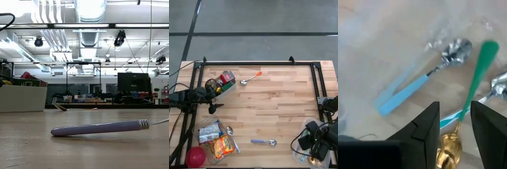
Query: How far is the green handle @ column 479, row 77 from where the picture was taken?
Result: 21.1 cm
Query: From the jaws, how far left or right is the green handle @ column 479, row 77?
Result: right 3.8 cm
